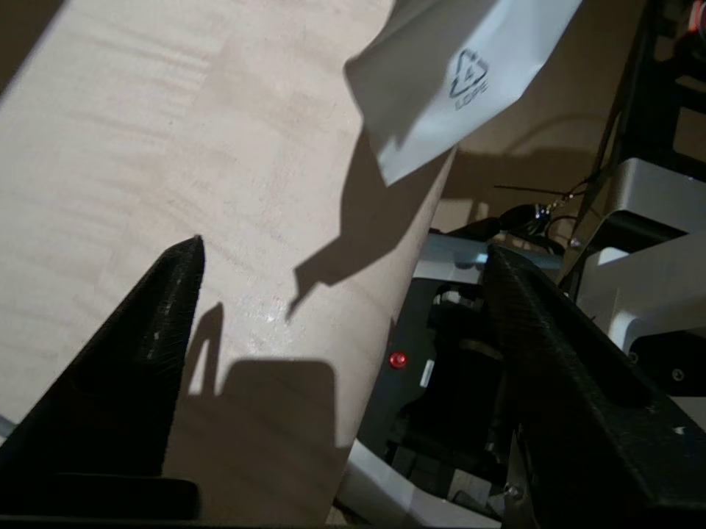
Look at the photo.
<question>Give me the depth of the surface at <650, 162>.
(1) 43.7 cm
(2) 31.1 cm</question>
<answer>1</answer>
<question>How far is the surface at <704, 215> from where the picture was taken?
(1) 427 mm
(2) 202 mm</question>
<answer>1</answer>
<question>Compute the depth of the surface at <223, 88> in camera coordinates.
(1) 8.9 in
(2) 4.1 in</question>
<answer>1</answer>
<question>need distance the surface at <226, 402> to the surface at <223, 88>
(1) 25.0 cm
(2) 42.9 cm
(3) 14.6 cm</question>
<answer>3</answer>
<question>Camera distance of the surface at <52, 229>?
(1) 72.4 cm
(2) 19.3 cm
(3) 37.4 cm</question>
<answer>2</answer>
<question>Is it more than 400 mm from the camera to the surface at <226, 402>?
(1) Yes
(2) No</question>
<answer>2</answer>
